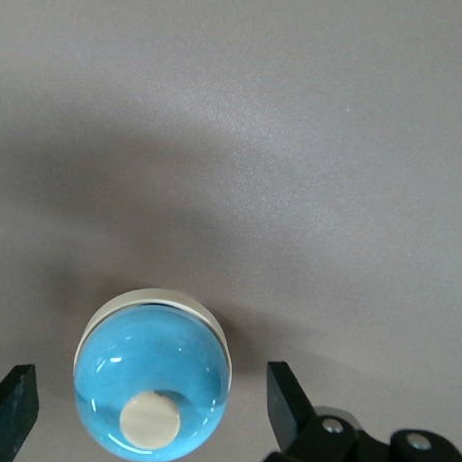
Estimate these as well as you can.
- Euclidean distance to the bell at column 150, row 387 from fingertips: 38 millimeters
